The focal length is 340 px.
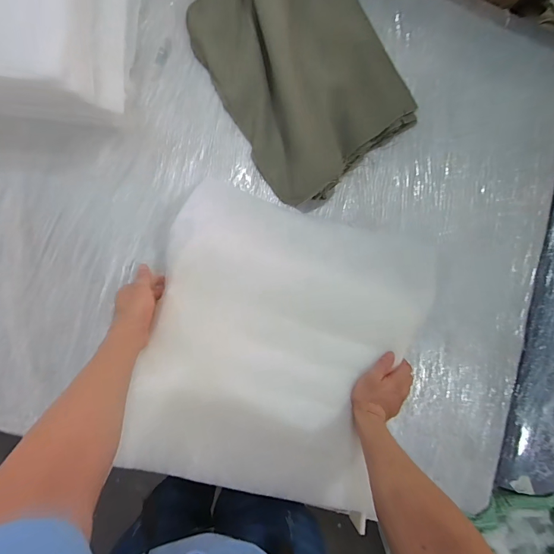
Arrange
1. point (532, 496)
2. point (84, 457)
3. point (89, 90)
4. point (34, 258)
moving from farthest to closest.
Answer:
point (532, 496), point (34, 258), point (89, 90), point (84, 457)

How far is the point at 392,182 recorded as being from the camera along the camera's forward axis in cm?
72.8

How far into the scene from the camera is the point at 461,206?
748mm

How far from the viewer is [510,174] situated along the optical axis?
764 millimetres

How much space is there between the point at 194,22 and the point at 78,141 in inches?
13.02

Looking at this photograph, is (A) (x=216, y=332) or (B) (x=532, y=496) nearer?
(A) (x=216, y=332)

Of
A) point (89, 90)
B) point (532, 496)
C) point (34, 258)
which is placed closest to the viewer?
point (89, 90)

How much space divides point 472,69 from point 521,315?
57.7 centimetres

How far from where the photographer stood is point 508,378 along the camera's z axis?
0.725 meters

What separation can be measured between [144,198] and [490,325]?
2.469 ft

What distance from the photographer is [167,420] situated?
0.546 meters

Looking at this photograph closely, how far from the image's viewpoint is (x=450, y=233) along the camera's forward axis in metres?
0.733

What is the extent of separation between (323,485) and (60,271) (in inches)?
23.68

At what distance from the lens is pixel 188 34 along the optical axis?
683 millimetres

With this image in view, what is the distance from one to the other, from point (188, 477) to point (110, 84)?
2.169ft

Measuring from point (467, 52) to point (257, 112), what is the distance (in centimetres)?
54.1

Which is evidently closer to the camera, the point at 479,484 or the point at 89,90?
the point at 89,90

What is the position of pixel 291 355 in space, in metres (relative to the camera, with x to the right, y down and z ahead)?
(0.025, 0.138, 0.589)

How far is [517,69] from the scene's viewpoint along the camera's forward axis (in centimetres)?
80.4

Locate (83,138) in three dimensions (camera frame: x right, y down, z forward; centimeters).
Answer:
(-35.9, -25.8, 62.5)

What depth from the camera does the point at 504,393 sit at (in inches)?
28.43

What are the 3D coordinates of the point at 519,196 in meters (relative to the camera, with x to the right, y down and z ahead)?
(0.547, -0.181, 0.758)

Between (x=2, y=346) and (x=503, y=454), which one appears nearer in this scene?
(x=2, y=346)
